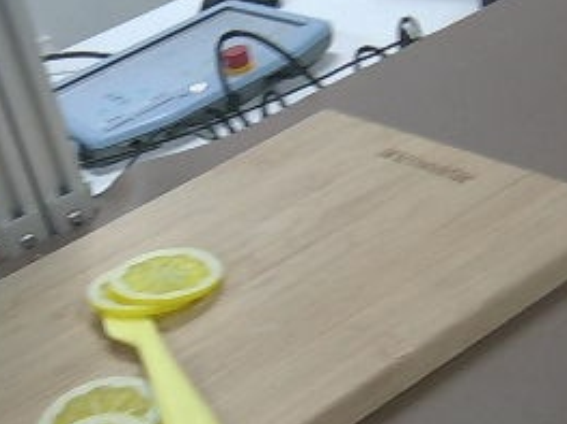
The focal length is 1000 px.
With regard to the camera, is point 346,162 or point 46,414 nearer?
point 46,414

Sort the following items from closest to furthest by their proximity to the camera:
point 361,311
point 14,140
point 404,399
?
point 404,399 → point 361,311 → point 14,140

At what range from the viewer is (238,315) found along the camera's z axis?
0.472m

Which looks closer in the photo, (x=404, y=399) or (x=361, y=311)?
(x=404, y=399)

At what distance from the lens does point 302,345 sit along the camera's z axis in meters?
0.441

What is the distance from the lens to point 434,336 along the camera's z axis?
42.8cm

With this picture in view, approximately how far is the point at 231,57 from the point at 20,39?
45.8 cm

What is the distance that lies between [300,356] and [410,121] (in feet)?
0.884

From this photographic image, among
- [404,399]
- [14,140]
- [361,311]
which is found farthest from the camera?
[14,140]

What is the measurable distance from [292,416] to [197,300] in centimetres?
10.7

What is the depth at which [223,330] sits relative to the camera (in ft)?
1.522

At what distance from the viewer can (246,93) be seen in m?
1.019

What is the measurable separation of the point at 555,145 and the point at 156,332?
265mm

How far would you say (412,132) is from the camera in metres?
0.646

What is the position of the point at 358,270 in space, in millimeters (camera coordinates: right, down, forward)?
(36, 28, 484)

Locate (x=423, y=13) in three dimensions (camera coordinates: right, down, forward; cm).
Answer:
(15.0, -21.3, 112.8)

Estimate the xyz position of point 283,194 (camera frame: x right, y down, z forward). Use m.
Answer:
(0.000, -0.009, 0.572)

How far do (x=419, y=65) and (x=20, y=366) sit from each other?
39.1 cm

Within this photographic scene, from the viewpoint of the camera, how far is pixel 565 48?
707 millimetres

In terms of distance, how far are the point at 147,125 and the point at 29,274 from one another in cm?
42.9

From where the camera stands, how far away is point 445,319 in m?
0.436

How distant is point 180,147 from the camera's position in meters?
0.947
